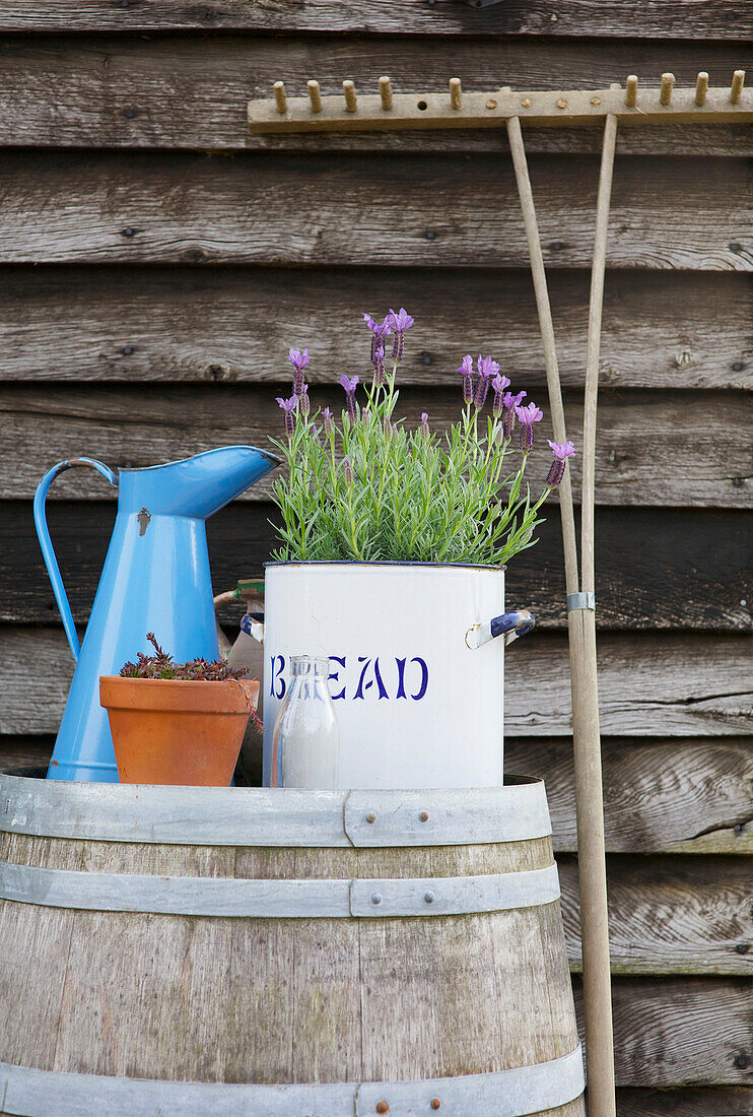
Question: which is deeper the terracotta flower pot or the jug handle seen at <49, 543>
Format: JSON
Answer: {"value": "jug handle"}

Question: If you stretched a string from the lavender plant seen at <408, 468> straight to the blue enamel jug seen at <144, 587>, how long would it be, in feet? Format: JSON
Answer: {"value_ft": 1.1}

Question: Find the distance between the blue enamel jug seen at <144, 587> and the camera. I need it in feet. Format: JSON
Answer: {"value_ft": 5.0}

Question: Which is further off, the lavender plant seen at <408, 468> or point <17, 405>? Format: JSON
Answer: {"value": "point <17, 405>"}

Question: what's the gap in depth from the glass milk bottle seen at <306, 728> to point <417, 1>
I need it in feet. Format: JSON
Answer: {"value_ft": 1.7}

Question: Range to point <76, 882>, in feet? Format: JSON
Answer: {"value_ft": 4.2}

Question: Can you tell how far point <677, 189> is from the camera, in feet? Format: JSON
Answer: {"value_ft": 6.3}

